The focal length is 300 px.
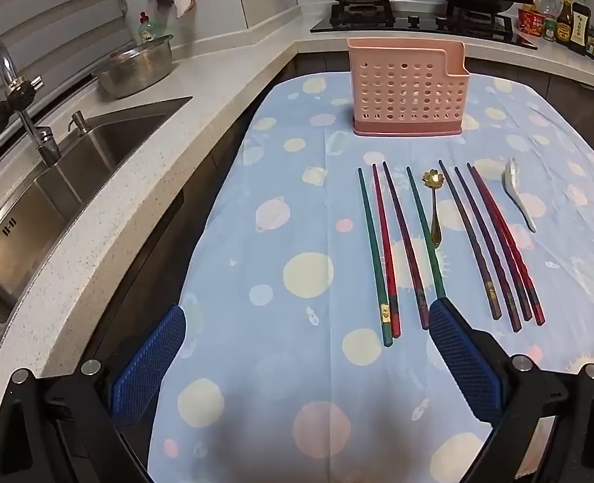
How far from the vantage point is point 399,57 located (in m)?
0.326

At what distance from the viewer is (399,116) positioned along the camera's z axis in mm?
401

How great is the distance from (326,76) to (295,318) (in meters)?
0.530

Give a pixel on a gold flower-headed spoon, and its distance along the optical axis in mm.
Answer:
(433,205), 327 mm

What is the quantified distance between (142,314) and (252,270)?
0.163 metres

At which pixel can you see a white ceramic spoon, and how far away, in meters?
(519, 193), 0.312 meters

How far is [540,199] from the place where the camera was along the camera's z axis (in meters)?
0.298

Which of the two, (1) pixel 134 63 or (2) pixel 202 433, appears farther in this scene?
(1) pixel 134 63

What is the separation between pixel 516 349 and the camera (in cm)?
20.3

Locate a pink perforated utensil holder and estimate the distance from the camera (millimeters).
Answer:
(409,93), 368 millimeters

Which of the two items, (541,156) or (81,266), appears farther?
(541,156)

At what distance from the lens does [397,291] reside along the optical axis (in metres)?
0.269

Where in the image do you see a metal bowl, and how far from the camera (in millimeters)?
[137,67], 616 millimeters

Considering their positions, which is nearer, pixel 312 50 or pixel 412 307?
pixel 412 307

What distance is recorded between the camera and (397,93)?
0.373 meters

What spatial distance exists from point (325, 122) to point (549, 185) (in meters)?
0.381

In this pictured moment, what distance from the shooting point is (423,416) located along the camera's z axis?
0.192 meters

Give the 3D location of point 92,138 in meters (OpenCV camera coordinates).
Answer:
(-0.533, -0.252, 0.605)

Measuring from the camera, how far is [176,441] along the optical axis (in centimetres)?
20.2

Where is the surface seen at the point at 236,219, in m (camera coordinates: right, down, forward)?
(-0.075, -0.027, 0.361)

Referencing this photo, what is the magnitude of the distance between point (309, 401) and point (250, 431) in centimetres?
5.6

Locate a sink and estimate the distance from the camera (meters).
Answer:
(61, 190), 0.569 meters
